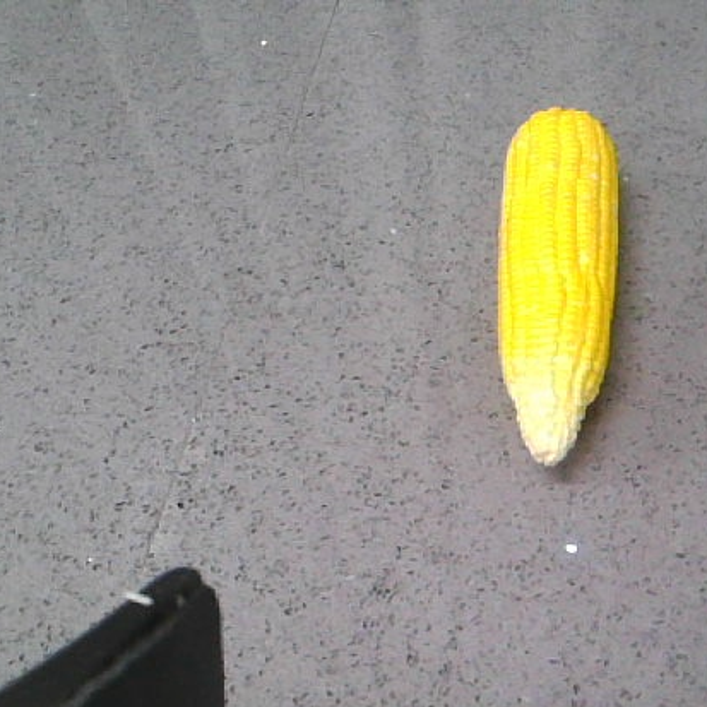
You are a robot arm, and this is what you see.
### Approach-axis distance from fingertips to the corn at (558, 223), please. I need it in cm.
about 24.1 cm

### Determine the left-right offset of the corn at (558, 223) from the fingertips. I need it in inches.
right: 1.1 in

